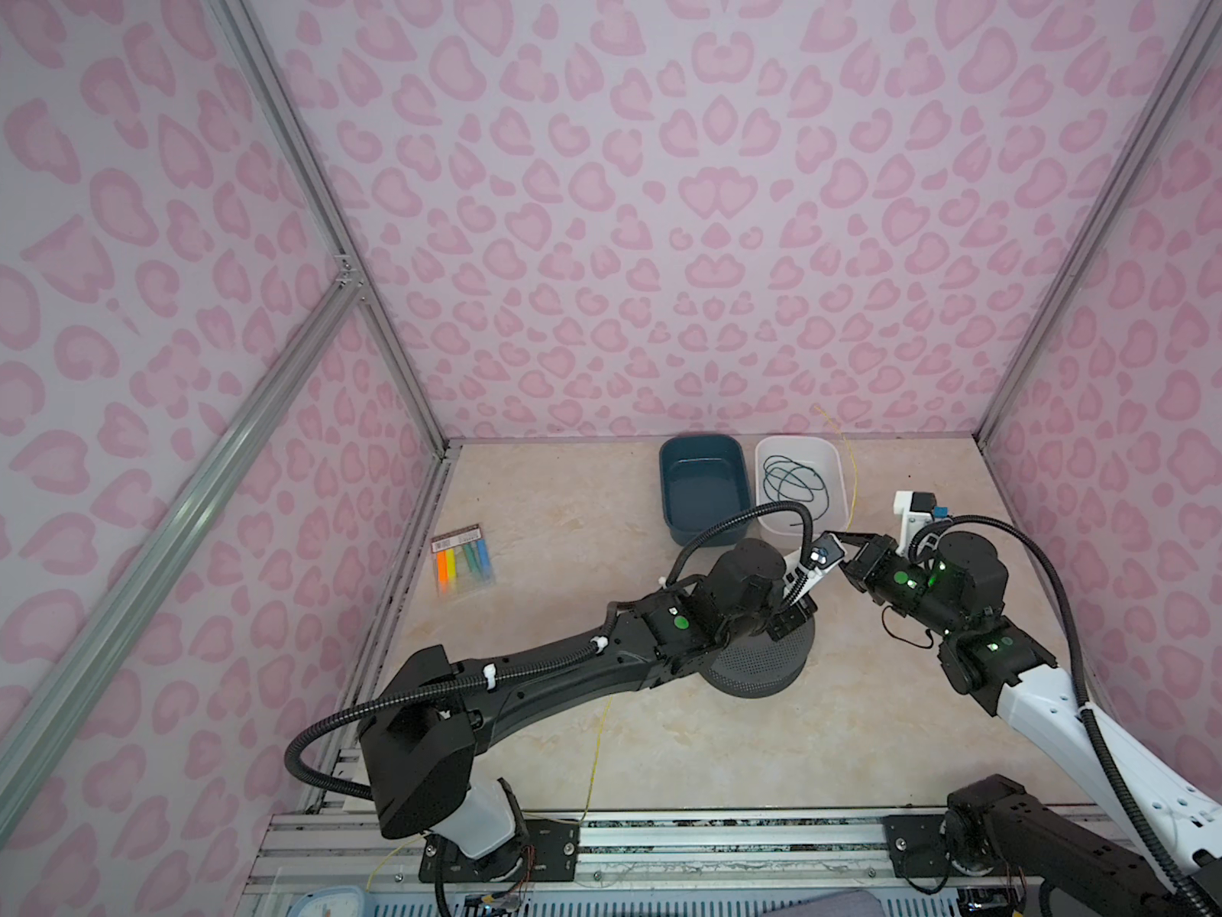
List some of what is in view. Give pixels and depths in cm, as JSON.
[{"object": "dark teal plastic tray", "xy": [707, 477], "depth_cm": 117.1}]
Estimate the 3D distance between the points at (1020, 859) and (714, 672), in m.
0.408
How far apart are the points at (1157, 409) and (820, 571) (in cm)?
61.9
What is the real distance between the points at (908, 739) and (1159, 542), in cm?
46.8
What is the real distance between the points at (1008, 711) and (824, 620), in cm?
42.6
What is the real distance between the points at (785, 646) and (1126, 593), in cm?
54.6
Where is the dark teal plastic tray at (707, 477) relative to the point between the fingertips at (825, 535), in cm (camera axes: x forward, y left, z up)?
40.1, 14.1, 8.6
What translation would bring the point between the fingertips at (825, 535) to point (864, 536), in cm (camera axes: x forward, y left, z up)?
-4.7, -3.8, 0.2
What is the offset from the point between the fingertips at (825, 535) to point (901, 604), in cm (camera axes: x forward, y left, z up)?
-10.2, -6.4, -7.3
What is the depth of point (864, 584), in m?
0.673
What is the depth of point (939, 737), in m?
0.845
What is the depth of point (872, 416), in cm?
122.7
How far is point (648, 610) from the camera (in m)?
0.567
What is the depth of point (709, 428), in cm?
124.7
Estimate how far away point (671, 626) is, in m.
0.559
